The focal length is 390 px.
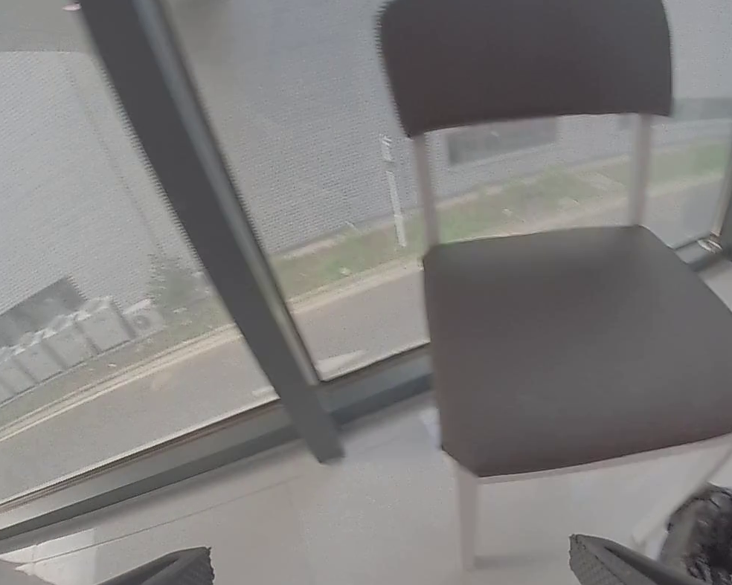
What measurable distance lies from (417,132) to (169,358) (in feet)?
1.95

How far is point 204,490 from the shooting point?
757 mm

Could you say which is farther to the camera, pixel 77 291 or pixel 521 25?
pixel 77 291

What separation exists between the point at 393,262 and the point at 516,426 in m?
0.50

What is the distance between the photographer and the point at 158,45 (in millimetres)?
350

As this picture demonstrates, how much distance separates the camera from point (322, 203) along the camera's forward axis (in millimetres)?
672

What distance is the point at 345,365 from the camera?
2.904 ft

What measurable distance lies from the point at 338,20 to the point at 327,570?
905 mm

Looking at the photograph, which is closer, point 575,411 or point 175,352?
point 575,411

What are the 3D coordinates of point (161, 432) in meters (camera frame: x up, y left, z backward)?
(-0.309, 0.475, -0.789)

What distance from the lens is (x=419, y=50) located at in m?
0.43

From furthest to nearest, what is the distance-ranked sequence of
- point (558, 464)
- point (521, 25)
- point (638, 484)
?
point (638, 484) > point (521, 25) > point (558, 464)

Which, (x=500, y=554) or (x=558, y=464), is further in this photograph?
(x=500, y=554)

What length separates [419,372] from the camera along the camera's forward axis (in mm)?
851

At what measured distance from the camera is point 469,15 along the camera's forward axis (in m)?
0.41

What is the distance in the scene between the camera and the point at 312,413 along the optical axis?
71.1 cm

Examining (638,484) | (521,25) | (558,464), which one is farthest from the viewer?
(638,484)

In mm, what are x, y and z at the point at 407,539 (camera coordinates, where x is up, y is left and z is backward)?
(-444, -74, -607)

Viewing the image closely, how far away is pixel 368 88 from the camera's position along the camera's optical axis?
1.923 ft

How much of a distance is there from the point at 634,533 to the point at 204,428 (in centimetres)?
92.0

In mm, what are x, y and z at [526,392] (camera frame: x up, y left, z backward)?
(-91, -152, -338)

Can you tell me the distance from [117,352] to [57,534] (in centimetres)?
56.4

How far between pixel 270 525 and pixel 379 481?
0.24m
